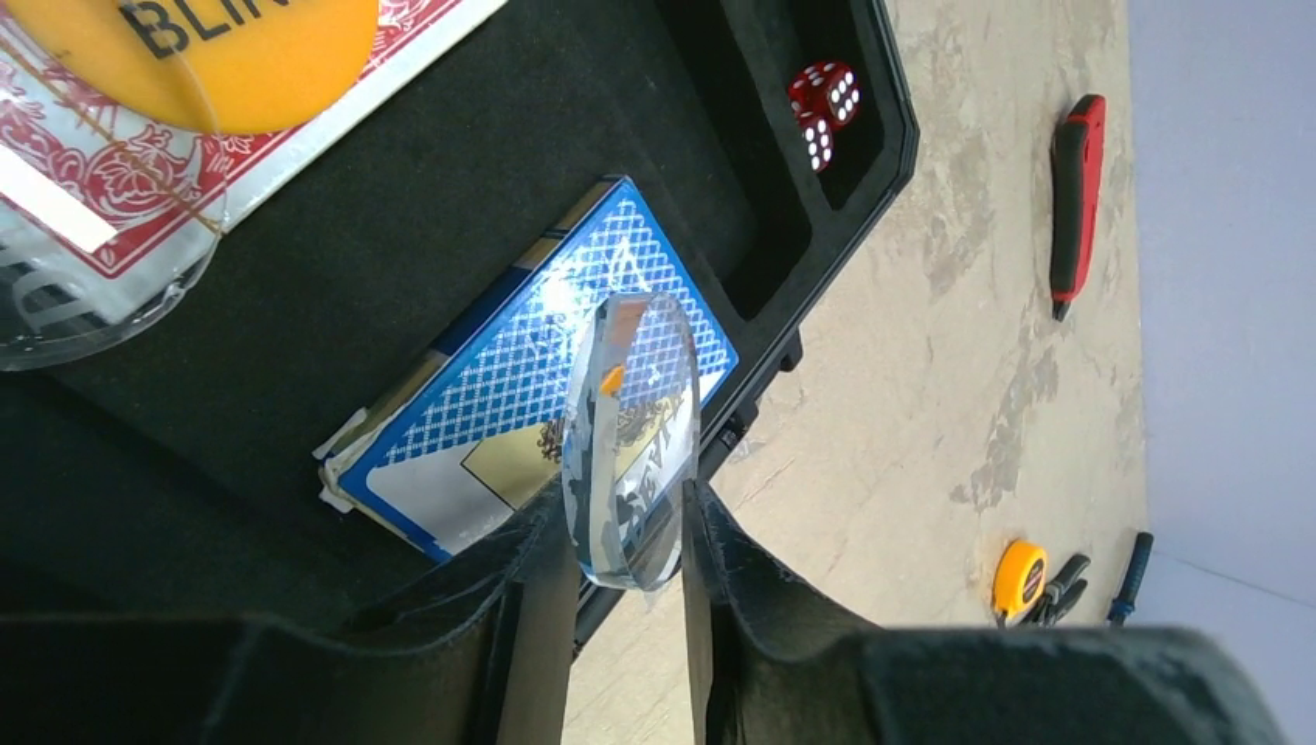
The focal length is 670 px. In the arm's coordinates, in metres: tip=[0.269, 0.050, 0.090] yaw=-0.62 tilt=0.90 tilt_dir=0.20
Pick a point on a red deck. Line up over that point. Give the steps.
Red deck: at (140, 163)
Going straight down, the gripper lands at: (469, 405)
Offset right in the image ~ -0.078 m
Offset up in the image ~ 0.065 m
Image right, in the arm's axes = (cos(yaw), sin(yaw)) = (cos(-0.62), sin(-0.62)) = (0.814, -0.581)
Image up, in the arm's axes = (-sin(yaw), cos(yaw)) = (0.581, 0.814)
Move = offset right * image right + offset up * image up = -0.078 * (0.814, -0.581) + 0.065 * (0.581, 0.814) = (-0.026, 0.098) m
New position = tip + move = (0.269, 0.050) + (-0.026, 0.098) = (0.243, 0.148) m
Distance to move = sqrt((-0.026)**2 + 0.098**2) = 0.101 m
Lined up to begin with (within 0.02 m)? 0.101 >= 0.02, so no
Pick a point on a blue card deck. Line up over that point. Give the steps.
Blue card deck: at (512, 404)
Going straight down, the gripper lands at: (469, 405)
Offset right in the image ~ -0.019 m (measured parallel to the ground, though from here the point appears right of the landing spot)
Offset up in the image ~ 0.017 m
Image right, in the arm's axes = (cos(yaw), sin(yaw)) = (cos(-0.62), sin(-0.62)) = (0.814, -0.581)
Image up, in the arm's axes = (-sin(yaw), cos(yaw)) = (0.581, 0.814)
Move = offset right * image right + offset up * image up = -0.019 * (0.814, -0.581) + 0.017 * (0.581, 0.814) = (-0.006, 0.025) m
New position = tip + move = (0.269, 0.050) + (-0.006, 0.025) = (0.263, 0.075) m
Distance to move = sqrt((-0.006)**2 + 0.025**2) = 0.026 m
Lined up to begin with (within 0.02 m)? 0.026 >= 0.02, so no
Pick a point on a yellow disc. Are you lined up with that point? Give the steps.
Yellow disc: at (233, 47)
Going straight down, the gripper lands at: (469, 405)
Offset right in the image ~ -0.064 m
Offset up in the image ~ 0.082 m
Image right, in the arm's axes = (cos(yaw), sin(yaw)) = (cos(-0.62), sin(-0.62)) = (0.814, -0.581)
Image up, in the arm's axes = (-sin(yaw), cos(yaw)) = (0.581, 0.814)
Move = offset right * image right + offset up * image up = -0.064 * (0.814, -0.581) + 0.082 * (0.581, 0.814) = (-0.004, 0.104) m
New position = tip + move = (0.269, 0.050) + (-0.004, 0.104) = (0.265, 0.154) m
Distance to move = sqrt((-0.004)**2 + 0.104**2) = 0.104 m
Lined up (within 0.02 m)? 0.104 >= 0.02, so no
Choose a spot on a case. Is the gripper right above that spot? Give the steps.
Case: at (466, 202)
Going straight down, the gripper lands at: (469, 405)
Offset right in the image ~ -0.024 m
Offset up in the image ~ 0.061 m
Image right, in the arm's axes = (cos(yaw), sin(yaw)) = (cos(-0.62), sin(-0.62)) = (0.814, -0.581)
Image up, in the arm's axes = (-sin(yaw), cos(yaw)) = (0.581, 0.814)
Move = offset right * image right + offset up * image up = -0.024 * (0.814, -0.581) + 0.061 * (0.581, 0.814) = (0.016, 0.064) m
New position = tip + move = (0.269, 0.050) + (0.016, 0.064) = (0.285, 0.114) m
Distance to move = sqrt(0.016**2 + 0.064**2) = 0.066 m
Lined up (within 0.02 m)? 0.066 >= 0.02, so no
